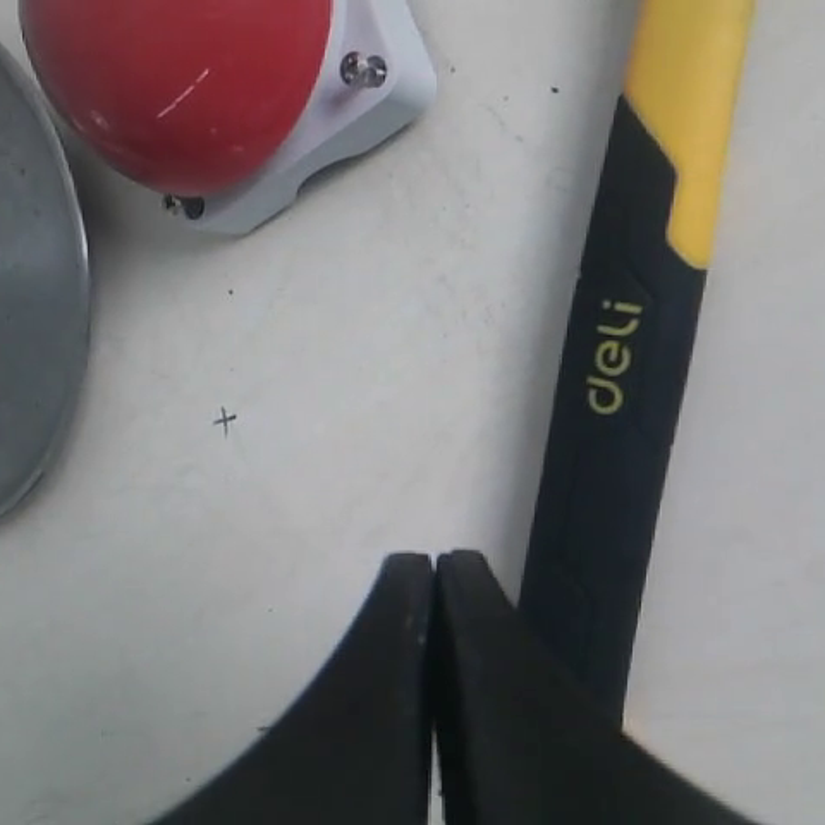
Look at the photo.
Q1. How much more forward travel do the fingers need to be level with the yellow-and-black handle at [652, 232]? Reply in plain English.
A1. Projected onto the approach axis, the distance from the fingertips to the yellow-and-black handle at [652, 232] comes to 8.9 centimetres.

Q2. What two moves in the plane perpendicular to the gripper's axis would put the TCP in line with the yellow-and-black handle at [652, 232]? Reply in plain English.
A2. The sideways and vertical offset from the gripper's axis to the yellow-and-black handle at [652, 232] is 5.0 centimetres to the right and 3.8 centimetres up.

